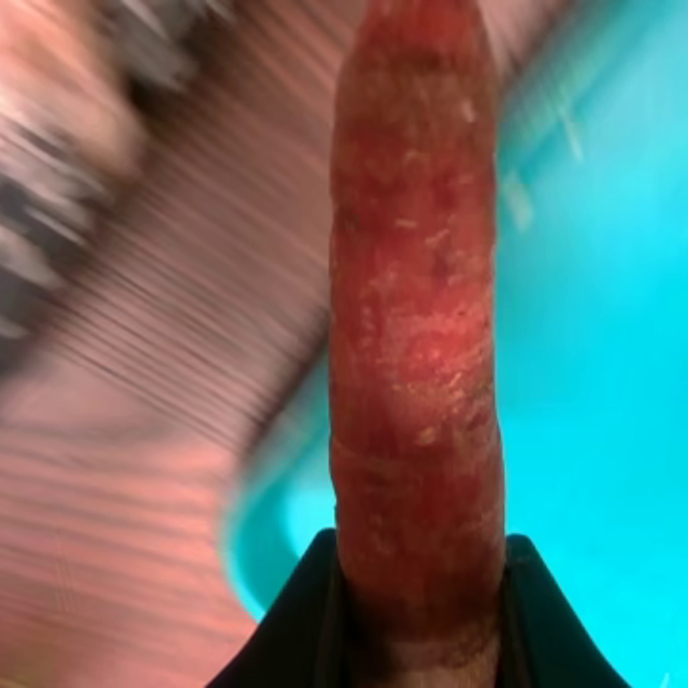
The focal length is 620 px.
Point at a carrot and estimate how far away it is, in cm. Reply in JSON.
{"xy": [417, 471], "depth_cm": 7.1}
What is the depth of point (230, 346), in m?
0.160
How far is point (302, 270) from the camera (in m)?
0.154
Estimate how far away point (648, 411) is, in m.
0.182
